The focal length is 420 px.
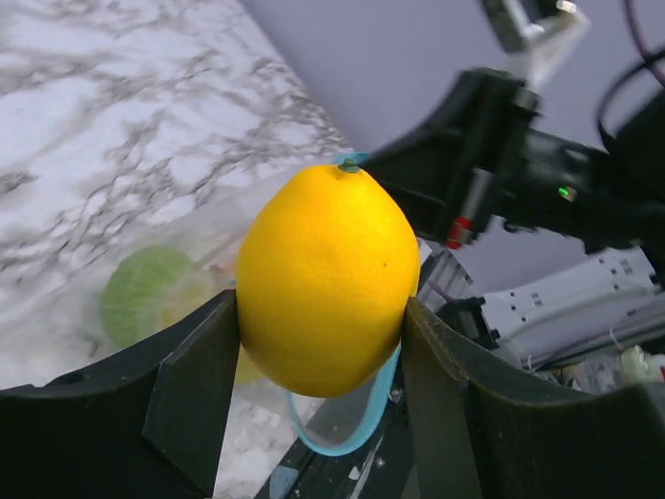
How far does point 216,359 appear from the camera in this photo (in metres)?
0.115

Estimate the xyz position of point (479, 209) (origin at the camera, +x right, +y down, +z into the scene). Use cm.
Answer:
(8.5, -2.3, 23.9)

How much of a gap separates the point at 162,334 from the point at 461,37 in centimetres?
75.8

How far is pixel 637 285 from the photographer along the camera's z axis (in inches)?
18.47

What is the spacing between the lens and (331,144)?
2.635ft

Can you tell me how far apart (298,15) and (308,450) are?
0.773 meters

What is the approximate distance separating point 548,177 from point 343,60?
669 millimetres

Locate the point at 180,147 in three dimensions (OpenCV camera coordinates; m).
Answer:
(-0.200, -0.134, 0.550)

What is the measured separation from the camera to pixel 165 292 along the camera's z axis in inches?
13.57

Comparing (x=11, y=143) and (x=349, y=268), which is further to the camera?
(x=11, y=143)

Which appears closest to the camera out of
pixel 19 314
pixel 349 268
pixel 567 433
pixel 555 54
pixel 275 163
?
pixel 567 433

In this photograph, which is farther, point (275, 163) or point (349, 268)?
point (275, 163)

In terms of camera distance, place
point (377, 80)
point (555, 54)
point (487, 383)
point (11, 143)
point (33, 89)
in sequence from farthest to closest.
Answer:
1. point (377, 80)
2. point (33, 89)
3. point (11, 143)
4. point (555, 54)
5. point (487, 383)

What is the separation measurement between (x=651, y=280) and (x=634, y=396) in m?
0.549

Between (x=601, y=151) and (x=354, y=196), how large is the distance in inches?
7.82

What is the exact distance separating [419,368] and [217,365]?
56 millimetres

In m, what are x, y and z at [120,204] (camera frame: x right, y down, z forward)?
(-0.231, -0.049, 0.454)

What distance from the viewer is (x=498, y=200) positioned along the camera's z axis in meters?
0.242

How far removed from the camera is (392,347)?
135 millimetres

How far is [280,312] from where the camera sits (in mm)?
122

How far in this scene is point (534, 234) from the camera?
79.4 centimetres

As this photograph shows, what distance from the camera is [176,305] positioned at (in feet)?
1.117

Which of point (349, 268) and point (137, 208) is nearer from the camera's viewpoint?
point (349, 268)
